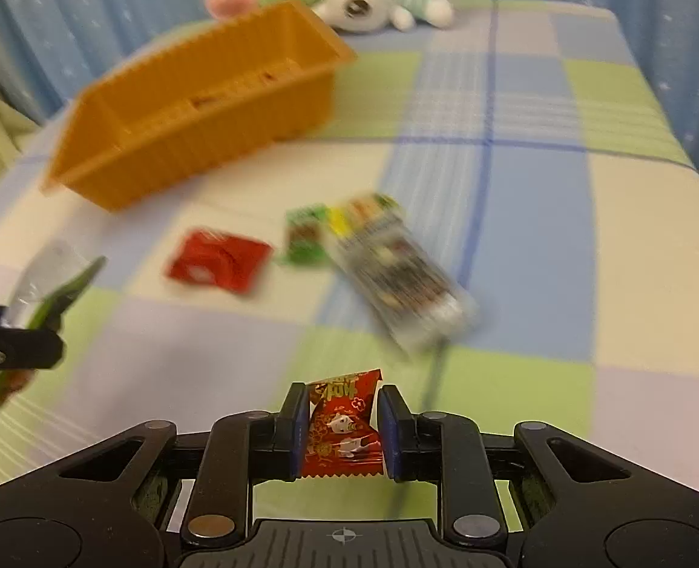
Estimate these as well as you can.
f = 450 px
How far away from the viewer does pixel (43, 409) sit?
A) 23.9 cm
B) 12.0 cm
A
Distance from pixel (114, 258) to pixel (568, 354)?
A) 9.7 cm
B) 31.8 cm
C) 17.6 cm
B
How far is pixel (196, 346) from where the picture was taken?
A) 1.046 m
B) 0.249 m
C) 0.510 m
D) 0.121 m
B
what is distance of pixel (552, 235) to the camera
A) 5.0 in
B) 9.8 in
B
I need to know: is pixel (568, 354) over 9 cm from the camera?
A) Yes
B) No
A
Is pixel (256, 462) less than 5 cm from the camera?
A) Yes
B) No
B
